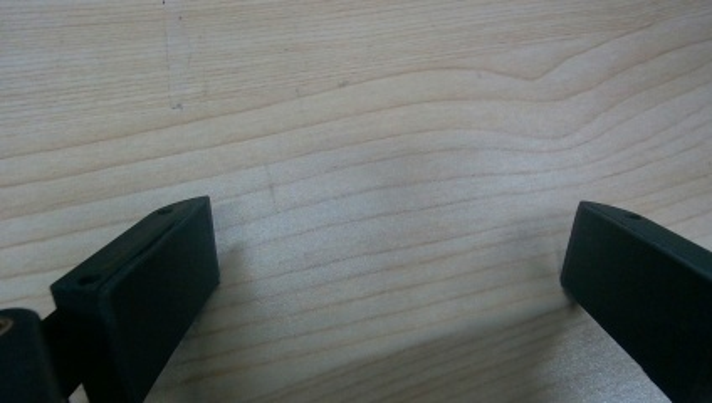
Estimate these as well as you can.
I want to know how far the point at (190,79) is from the camera. (in cm) Reply in plain English.
=> The distance between the lens and the point at (190,79) is 12.9 centimetres.
I want to know how far the point at (368,287) is from the camera. (in cm) Reply in plain English.
=> The distance between the lens and the point at (368,287) is 9.9 centimetres.
I want to know how far the point at (558,291) is from the camera. (in cm) Reply in plain English.
=> The distance between the lens and the point at (558,291) is 9.8 centimetres.
I want to know how far the point at (140,368) is from the camera. (in cm) Reply in plain English.
=> The distance between the lens and the point at (140,368) is 6.3 centimetres.
